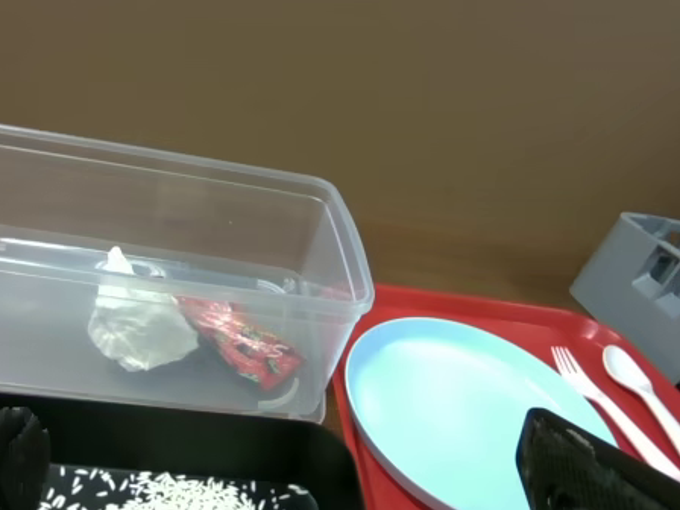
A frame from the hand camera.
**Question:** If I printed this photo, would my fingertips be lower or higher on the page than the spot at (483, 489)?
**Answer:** In the photo, the fingertips appear higher than the spot at (483, 489).

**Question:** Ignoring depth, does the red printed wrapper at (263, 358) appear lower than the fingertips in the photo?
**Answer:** No.

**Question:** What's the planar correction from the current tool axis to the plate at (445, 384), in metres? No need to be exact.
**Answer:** Aligning the claw with the plate at (445, 384) in the gripper's frame takes 0.12 metres to the right and 0.18 metres down.

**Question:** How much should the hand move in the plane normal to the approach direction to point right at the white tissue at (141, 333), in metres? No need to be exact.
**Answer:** To center the white tissue at (141, 333) on the tool axis, the gripper moves 0.08 metres to the left and 0.08 metres down.

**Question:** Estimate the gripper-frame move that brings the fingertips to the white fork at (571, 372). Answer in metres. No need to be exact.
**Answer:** The hand-frame displacement from the fingertips to the white fork at (571, 372) is 0.24 metres to the right, 0.19 metres down and 0.26 metres forward.

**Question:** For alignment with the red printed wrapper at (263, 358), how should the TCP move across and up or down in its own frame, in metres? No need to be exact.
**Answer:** To center the red printed wrapper at (263, 358) on the tool axis, the gripper moves 0.01 metres to the left and 0.10 metres down.

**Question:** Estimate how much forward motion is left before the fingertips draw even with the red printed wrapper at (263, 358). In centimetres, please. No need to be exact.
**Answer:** About 16 centimetres along the axis.

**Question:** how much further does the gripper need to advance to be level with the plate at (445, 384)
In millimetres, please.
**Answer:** Approximately 223 millimetres.

